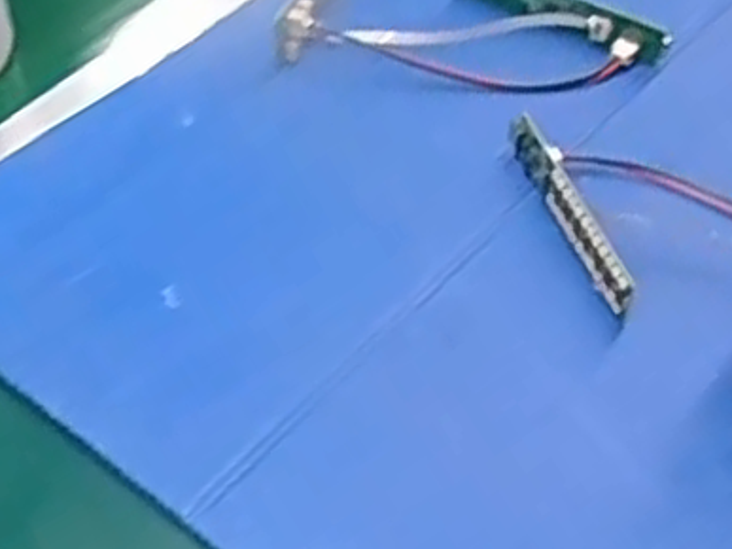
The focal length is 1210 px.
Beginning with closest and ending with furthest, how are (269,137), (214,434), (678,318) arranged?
(214,434) < (678,318) < (269,137)

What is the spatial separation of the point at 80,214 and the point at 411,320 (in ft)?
0.37

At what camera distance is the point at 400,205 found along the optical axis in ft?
1.32

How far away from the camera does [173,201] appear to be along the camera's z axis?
396 millimetres

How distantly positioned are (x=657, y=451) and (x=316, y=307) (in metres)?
0.11

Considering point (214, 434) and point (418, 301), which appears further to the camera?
point (418, 301)

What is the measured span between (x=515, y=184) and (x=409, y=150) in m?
0.04

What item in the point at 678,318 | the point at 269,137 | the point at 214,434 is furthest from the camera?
the point at 269,137

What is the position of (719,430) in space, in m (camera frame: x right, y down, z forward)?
(0.102, 0.045, 0.352)

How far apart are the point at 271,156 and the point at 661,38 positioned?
0.500ft

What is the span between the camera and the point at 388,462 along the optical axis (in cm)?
33.8

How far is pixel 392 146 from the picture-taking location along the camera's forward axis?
0.42 m

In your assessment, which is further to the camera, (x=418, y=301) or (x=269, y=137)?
(x=269, y=137)

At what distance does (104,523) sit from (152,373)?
0.05 metres

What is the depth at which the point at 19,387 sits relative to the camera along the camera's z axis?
0.35m

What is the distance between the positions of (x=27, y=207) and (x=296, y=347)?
0.10 meters

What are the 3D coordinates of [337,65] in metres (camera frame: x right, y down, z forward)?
(-0.011, -0.074, 0.442)

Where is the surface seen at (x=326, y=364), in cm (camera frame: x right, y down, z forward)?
(-1.2, 2.7, 36.0)

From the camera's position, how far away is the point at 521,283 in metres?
0.39

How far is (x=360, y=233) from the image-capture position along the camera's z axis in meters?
0.39

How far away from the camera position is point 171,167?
1.334 feet

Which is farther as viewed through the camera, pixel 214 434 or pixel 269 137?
pixel 269 137

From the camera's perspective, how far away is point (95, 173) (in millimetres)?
403
